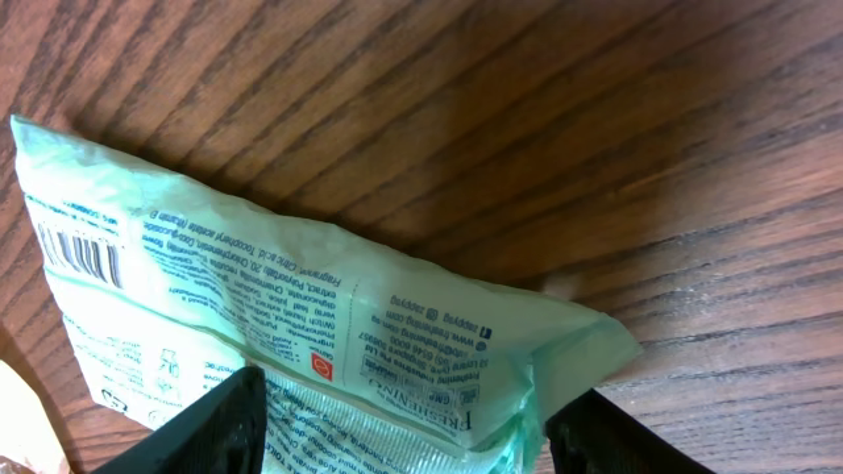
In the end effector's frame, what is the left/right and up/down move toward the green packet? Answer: Right 0.2 cm; up 1.4 cm
